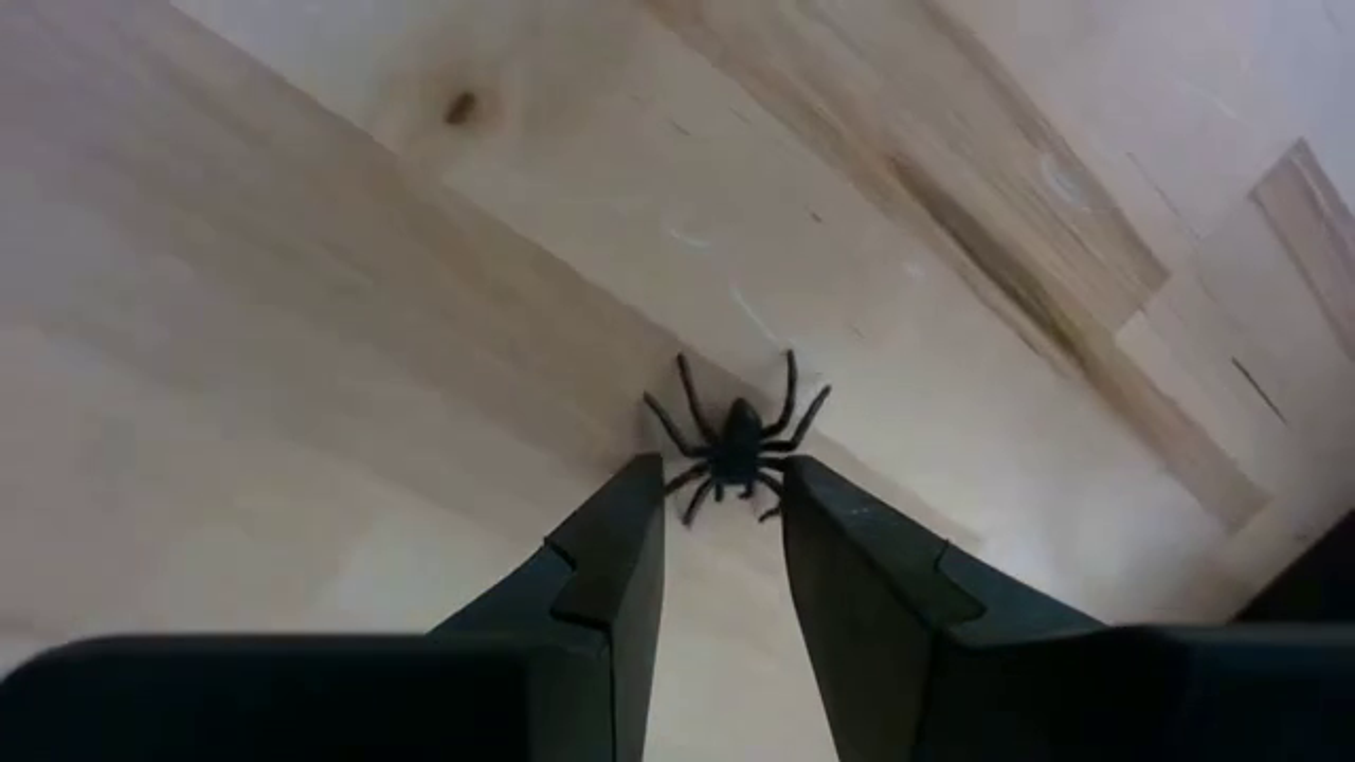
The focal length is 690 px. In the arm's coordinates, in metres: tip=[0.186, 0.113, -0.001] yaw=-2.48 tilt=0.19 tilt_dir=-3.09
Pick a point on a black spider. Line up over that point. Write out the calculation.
Black spider: pixel (737, 449)
Spot straight below the gripper: (733, 477)
Error right in the picture ≈ 0.001 m
Error up in the picture ≈ 0.006 m
Picture right, in the arm's axes = (cos(yaw), sin(yaw)) = (cos(-2.48), sin(-2.48)) = (-0.789, -0.614)
Picture up, in the arm's axes = (-sin(yaw), cos(yaw)) = (0.614, -0.789)
Move = error right × picture right + error up × picture up = 0.001 × (-0.789, -0.614) + 0.006 × (0.614, -0.789) = (0.003, -0.005) m
New position = tip + move = (0.186, 0.113) + (0.003, -0.005) = (0.189, 0.108) m
Length of the move = √(0.003² + (-0.005)²) = 0.006 m
Lined up before the move (within 0.02 m)? 0.006 < 0.02, so yes
